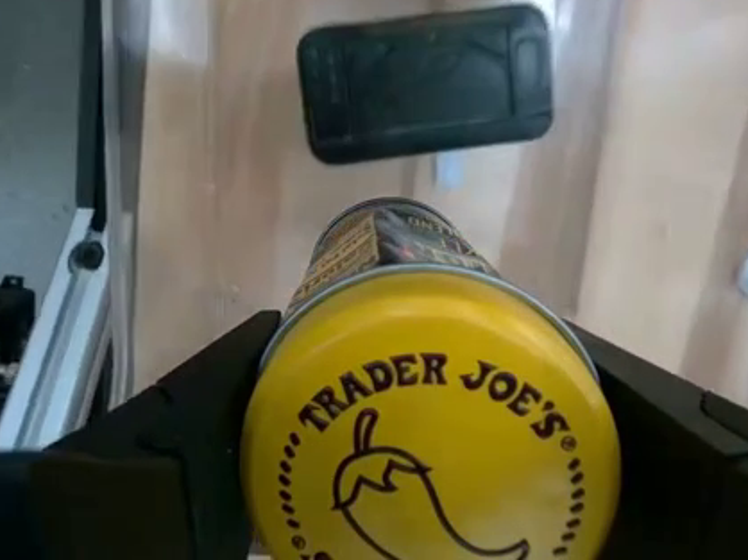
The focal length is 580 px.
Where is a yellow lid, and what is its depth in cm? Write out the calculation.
Location: (430, 444)
Endpoints: (247, 415), (609, 415)
Span in the image = 609 - 247 = 362 px
Physical span: about 4.4 cm
Distance = focal length * physical span / span in the image = 580 * 4.4 / 362 = 7.0 cm
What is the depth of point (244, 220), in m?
0.22
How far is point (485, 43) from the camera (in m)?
0.13
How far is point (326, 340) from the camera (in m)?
0.07
